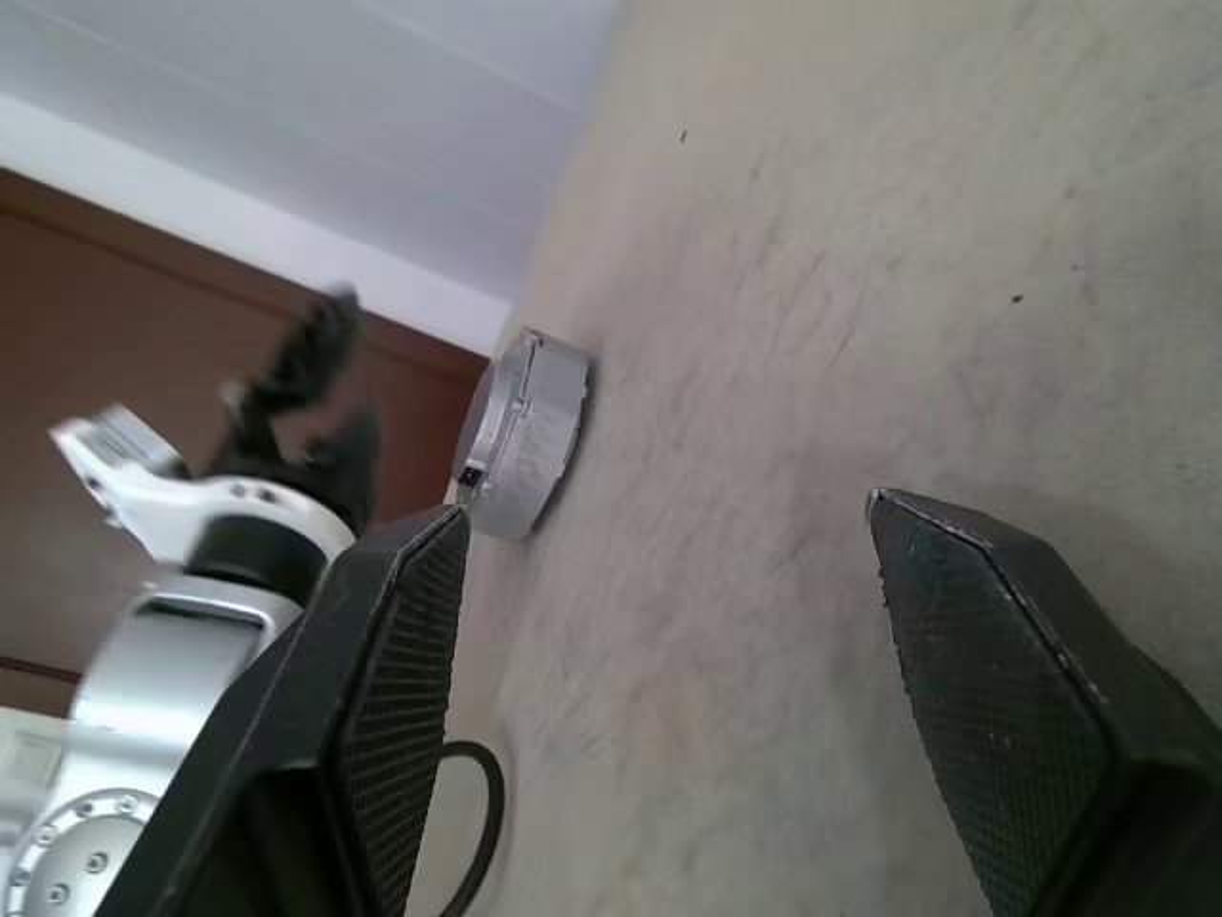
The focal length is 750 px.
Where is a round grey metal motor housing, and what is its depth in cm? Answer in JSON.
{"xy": [524, 419], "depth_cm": 28.2}
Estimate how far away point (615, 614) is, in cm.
19.3
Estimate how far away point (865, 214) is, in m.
0.144
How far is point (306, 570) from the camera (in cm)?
25.4
